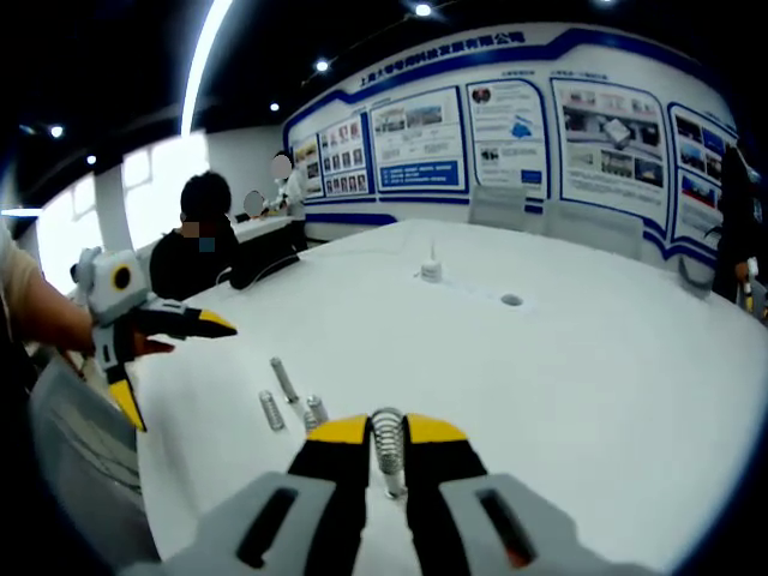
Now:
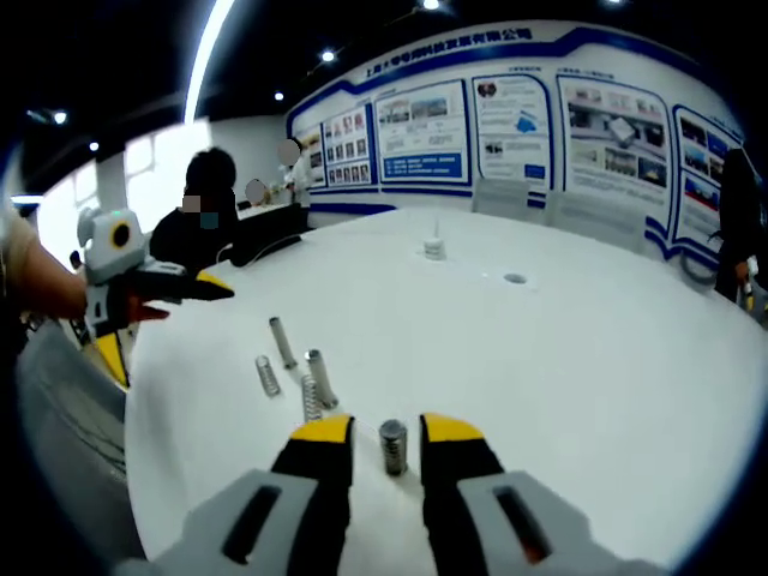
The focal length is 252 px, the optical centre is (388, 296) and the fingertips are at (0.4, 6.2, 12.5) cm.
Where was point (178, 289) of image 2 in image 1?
[182, 327]
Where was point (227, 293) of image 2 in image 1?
[230, 331]
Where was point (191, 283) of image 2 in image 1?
[194, 322]
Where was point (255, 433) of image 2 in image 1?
[262, 464]
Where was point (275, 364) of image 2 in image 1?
[278, 398]
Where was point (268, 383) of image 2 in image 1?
[272, 417]
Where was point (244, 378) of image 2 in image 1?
[249, 409]
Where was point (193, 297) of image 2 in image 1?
[197, 334]
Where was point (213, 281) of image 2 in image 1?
[216, 320]
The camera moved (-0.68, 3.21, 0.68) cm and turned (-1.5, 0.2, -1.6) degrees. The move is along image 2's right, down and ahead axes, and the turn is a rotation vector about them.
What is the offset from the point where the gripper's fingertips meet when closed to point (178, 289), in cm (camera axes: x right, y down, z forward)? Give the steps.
In image 1: (182, 327)
Lens distortion: too large to triangulate
Depth ≈ 19.8 cm
Right of the camera ≈ -22.2 cm
Down from the camera ≈ -0.7 cm
From the fingertips = (right, down, depth) - fingertips = (-22.2, -0.7, 19.8) - (0.4, 6.2, 12.5) = (-22.6, -6.9, 7.3) cm
Between the fingers? no
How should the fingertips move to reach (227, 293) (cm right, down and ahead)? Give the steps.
In image 1: (230, 331)
Lens distortion: too large to triangulate
Depth ≈ 22.8 cm
Right of the camera ≈ -17.0 cm
Down from the camera ≈ -0.3 cm
From the fingertips = (right, down, depth) - fingertips = (-17.0, -0.3, 22.8) - (0.4, 6.2, 12.5) = (-17.4, -6.5, 10.3) cm
Between the fingers? no
